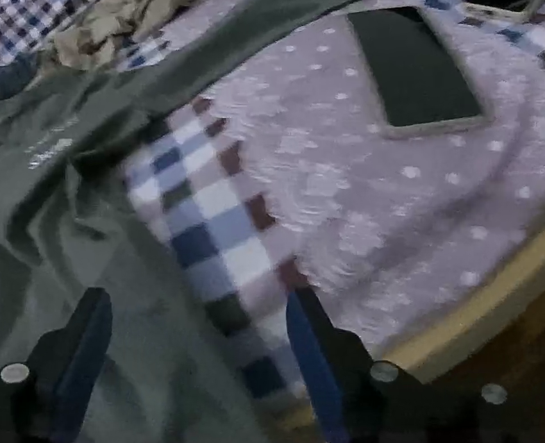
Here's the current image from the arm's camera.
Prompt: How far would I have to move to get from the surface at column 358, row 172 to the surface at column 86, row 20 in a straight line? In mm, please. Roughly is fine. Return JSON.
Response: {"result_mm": 690}

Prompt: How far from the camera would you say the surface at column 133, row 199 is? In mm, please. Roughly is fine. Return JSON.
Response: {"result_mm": 283}

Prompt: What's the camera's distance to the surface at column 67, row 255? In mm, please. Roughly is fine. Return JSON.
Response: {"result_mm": 251}

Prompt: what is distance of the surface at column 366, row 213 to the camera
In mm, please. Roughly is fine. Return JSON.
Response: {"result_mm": 231}

